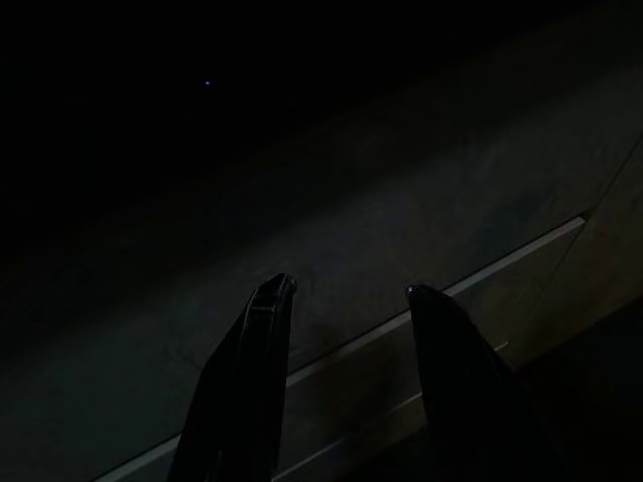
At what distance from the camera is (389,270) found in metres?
0.211

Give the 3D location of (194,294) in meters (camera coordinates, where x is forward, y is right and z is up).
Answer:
(0.154, -0.050, -0.021)

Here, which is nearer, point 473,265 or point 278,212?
point 278,212

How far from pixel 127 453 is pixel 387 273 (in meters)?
0.170

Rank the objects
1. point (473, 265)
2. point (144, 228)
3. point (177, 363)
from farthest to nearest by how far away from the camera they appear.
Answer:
point (473, 265)
point (177, 363)
point (144, 228)

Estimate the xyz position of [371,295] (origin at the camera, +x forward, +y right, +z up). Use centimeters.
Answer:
(22.1, 2.6, -3.1)

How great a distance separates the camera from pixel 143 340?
159mm

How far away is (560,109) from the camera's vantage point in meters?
0.189

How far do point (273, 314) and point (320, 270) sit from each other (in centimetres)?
9.7

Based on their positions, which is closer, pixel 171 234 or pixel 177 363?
pixel 171 234

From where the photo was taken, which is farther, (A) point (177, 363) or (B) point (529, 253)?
(B) point (529, 253)

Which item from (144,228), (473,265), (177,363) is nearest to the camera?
(144,228)

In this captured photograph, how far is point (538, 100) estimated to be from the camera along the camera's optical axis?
0.579 feet

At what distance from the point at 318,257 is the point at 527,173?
12.8cm

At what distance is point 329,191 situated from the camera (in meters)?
0.150

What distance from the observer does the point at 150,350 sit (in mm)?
165

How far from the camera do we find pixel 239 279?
16.1 centimetres

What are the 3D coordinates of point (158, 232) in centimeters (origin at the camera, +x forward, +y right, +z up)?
(12.5, -5.2, 0.2)

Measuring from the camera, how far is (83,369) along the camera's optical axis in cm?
15.3

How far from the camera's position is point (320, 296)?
7.78 inches

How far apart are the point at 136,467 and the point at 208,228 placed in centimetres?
16.9

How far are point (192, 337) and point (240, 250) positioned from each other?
0.169 ft
